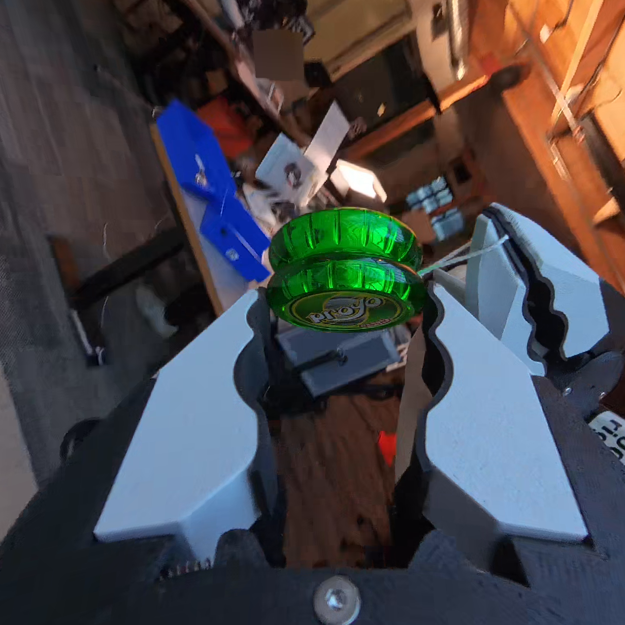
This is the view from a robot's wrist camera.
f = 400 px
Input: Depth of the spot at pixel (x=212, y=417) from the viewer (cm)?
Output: Maybe 8.3 cm.
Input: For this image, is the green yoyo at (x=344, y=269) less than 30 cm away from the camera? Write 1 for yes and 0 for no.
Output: 1
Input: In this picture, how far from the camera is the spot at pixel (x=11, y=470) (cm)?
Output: That's 123.6 cm.
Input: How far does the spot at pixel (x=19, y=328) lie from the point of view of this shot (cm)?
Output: I'd estimate 145.0 cm.
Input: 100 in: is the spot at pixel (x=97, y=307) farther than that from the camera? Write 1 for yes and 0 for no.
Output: 0
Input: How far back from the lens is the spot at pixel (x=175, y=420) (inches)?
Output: The spot at pixel (x=175, y=420) sits about 3.3 in away.
